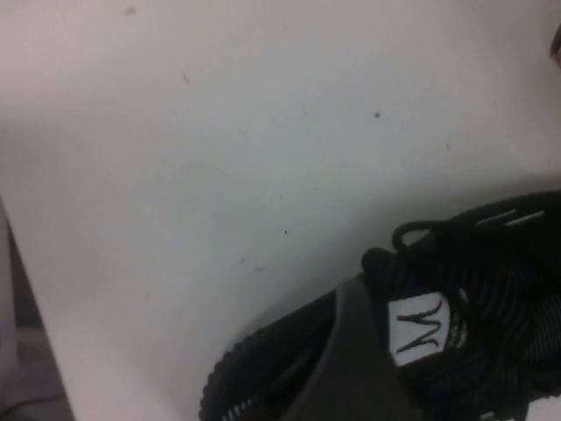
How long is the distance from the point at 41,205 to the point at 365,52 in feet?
0.785

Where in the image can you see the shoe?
(473, 308)

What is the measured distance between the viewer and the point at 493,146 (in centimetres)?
31.6

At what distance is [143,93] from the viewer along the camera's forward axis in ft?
1.220

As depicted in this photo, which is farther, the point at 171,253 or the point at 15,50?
the point at 15,50

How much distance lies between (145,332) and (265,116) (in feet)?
0.513

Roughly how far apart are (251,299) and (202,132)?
0.118 metres

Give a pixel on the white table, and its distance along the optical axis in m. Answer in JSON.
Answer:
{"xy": [219, 132], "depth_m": 0.351}

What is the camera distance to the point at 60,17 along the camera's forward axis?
16.07 inches

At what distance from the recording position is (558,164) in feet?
1.003

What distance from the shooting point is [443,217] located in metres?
0.306

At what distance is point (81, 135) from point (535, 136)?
292mm

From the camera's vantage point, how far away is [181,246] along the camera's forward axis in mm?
328

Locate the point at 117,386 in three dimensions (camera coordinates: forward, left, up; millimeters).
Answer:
(306, 90, -98)

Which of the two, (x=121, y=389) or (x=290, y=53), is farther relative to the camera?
(x=290, y=53)

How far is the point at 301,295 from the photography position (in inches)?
12.01

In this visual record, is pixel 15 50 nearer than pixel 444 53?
No

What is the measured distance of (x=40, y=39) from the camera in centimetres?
40.5

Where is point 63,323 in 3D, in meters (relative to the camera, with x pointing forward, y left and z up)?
(0.324, 0.128, -0.065)
